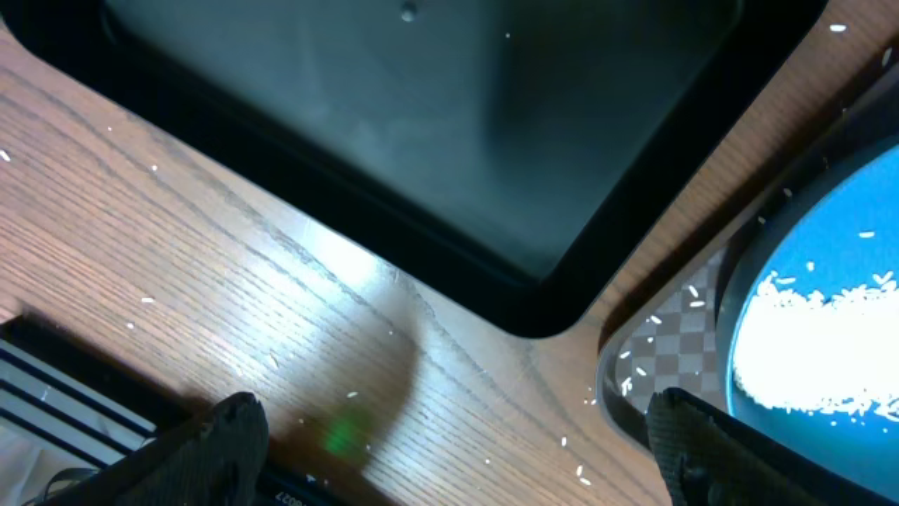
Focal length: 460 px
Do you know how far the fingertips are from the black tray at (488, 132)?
15.2cm

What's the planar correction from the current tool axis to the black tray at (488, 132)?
right by 1.7cm; up by 2.9cm

